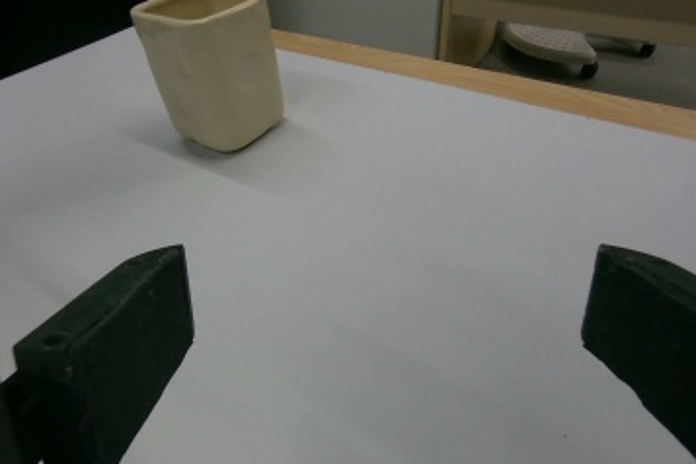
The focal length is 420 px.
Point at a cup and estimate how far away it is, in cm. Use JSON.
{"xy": [203, 36], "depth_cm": 28.3}
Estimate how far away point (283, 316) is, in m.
0.238
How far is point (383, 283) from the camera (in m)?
0.250
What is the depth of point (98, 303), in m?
0.068
